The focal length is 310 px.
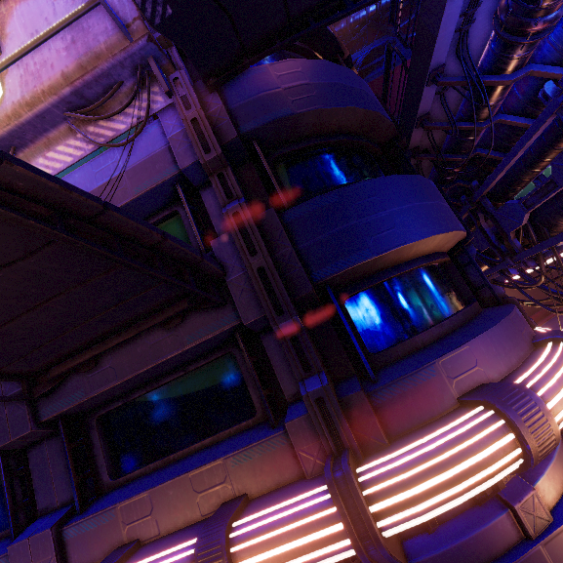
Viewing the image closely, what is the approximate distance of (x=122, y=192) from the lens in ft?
19.5

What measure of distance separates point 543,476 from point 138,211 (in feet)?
25.7

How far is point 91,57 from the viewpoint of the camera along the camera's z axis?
17.1 ft

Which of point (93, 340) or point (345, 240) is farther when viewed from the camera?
point (93, 340)

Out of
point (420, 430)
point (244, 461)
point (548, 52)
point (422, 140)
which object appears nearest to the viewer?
point (420, 430)

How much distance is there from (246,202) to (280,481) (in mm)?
4183

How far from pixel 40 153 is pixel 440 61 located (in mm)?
8376

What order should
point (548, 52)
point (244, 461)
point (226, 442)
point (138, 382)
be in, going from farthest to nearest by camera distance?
point (548, 52)
point (138, 382)
point (226, 442)
point (244, 461)

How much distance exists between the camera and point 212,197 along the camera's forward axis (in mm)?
5920

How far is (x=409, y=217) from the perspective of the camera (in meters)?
5.23

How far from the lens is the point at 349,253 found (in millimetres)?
4799

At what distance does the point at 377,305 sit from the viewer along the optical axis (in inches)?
212

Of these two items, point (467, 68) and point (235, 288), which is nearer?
point (235, 288)

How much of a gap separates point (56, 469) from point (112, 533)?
5.86ft

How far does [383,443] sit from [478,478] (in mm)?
1049

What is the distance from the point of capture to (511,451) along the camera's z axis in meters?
3.51

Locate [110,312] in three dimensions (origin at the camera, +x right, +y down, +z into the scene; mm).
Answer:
(-2492, 449, 4632)

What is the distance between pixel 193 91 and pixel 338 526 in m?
6.76

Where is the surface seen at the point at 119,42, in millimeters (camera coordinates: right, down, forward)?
(-2700, -4002, 5160)

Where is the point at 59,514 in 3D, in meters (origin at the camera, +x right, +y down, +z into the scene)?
(-3.70, 3.88, 5.39)

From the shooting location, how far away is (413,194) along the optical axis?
5517mm

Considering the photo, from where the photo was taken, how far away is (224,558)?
11.7 ft

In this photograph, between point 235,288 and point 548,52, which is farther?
point 548,52
